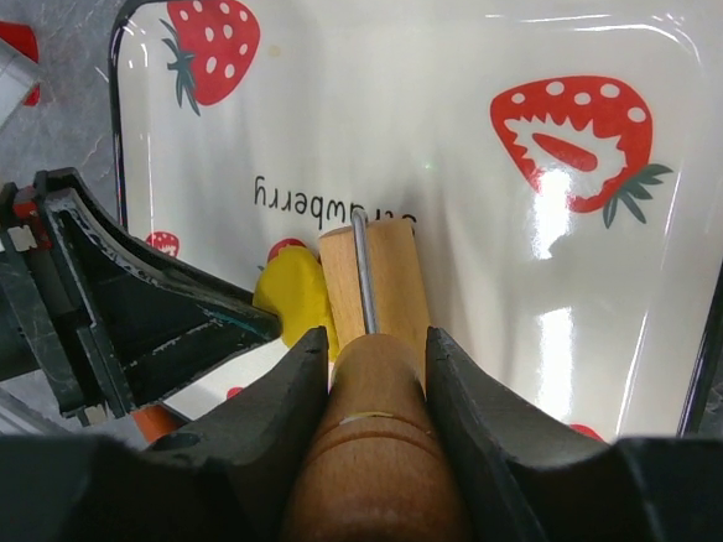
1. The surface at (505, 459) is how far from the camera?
6.2 cm
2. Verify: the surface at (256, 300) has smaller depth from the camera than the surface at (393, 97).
no
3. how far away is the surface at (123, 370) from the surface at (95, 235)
6.2 cm
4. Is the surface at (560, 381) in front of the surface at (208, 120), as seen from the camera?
yes
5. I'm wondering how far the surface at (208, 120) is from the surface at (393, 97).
13.1 cm
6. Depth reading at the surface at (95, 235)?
21.9 cm
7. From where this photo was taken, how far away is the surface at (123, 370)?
24.1 cm
